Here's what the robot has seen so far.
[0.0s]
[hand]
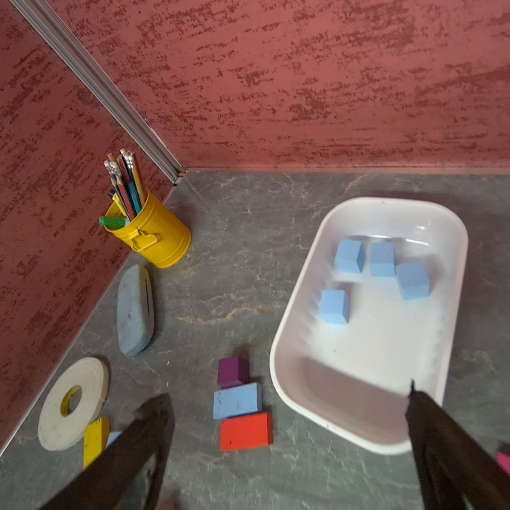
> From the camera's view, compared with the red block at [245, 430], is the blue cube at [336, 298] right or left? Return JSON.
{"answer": "right"}
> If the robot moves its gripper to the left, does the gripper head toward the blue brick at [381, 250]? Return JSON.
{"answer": false}
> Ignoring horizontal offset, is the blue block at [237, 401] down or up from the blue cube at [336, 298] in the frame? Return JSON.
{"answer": "down"}
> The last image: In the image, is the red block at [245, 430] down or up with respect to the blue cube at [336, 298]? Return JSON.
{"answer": "down"}
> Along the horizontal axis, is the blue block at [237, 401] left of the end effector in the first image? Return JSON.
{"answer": true}
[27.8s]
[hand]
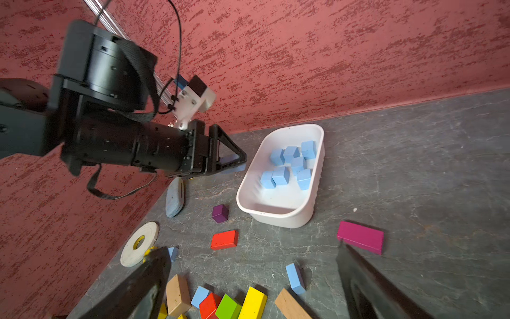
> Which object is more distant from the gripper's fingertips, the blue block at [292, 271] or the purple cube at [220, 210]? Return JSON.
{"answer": "purple cube"}
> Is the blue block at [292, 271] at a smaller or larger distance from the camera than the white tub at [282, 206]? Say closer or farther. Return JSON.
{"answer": "closer"}
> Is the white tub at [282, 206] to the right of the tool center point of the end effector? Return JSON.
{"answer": true}
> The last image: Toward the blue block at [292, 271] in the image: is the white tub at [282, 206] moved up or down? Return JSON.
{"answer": "down"}
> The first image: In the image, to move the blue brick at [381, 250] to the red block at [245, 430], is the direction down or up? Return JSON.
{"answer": "down"}
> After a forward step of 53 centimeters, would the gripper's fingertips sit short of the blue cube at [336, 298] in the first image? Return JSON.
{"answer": false}
